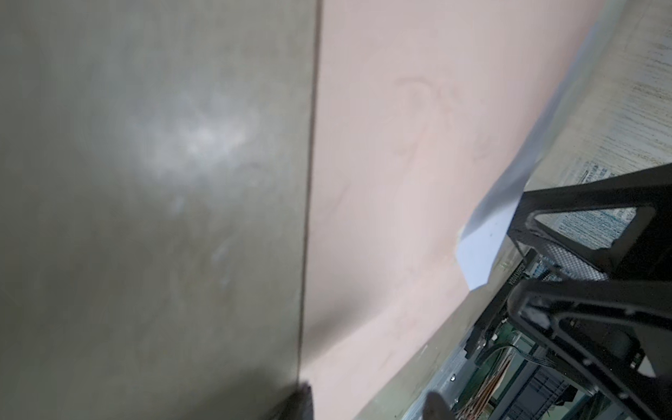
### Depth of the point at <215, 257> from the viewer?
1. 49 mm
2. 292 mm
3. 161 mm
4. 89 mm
1. 49 mm

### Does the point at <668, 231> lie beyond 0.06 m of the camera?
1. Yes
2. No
1. Yes

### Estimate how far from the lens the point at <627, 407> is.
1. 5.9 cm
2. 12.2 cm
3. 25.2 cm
2. 12.2 cm

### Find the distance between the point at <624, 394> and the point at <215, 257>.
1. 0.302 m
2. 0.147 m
2. 0.147 m

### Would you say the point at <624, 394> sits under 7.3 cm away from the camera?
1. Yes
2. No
2. No

